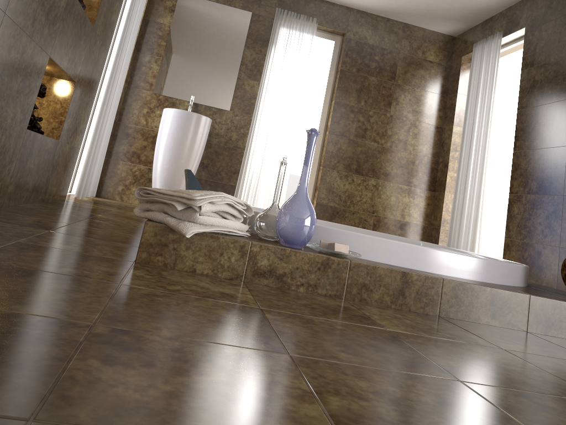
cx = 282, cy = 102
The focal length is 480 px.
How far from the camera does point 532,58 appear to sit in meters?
4.05

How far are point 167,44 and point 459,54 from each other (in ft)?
10.3

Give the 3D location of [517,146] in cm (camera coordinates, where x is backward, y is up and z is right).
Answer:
(-397, -36, 195)

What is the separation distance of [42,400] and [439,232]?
4.79 m

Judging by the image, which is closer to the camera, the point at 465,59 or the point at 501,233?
the point at 501,233

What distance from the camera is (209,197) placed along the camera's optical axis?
1485 mm

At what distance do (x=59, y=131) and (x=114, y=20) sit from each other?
1.00 meters

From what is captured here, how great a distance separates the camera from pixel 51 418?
47 cm

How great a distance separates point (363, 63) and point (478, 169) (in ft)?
5.23

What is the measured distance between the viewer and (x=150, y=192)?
5.02 feet

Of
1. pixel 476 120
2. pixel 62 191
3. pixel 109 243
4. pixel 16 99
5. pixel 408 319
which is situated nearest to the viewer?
pixel 408 319

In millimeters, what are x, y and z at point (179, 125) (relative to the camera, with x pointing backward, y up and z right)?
(-4244, -208, -921)

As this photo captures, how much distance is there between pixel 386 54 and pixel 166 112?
246 centimetres

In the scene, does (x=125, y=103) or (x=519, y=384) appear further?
(x=125, y=103)

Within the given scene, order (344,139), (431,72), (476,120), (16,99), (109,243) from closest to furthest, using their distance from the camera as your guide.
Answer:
(109,243) → (16,99) → (476,120) → (344,139) → (431,72)

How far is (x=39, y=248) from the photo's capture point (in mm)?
1344

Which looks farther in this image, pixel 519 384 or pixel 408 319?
pixel 408 319

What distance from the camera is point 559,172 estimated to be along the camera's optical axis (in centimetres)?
346

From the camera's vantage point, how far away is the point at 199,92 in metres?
4.77

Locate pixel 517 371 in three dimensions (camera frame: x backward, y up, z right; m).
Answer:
(-1.05, -0.59, 0.52)

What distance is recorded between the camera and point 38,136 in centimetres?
239

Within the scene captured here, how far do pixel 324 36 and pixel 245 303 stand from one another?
429 centimetres

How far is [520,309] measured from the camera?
1651mm
